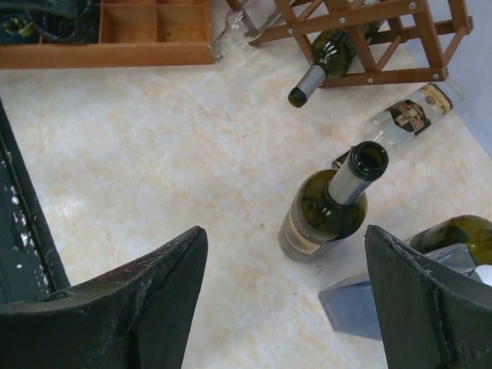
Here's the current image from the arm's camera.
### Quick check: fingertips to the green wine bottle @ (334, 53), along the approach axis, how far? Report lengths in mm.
414 mm

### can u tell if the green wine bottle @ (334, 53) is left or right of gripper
Right

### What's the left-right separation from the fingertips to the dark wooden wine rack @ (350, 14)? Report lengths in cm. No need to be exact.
8 cm to the right

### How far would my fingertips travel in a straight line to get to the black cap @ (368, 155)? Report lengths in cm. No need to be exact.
12 cm

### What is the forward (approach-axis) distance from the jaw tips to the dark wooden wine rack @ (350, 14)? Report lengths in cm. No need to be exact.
39 cm

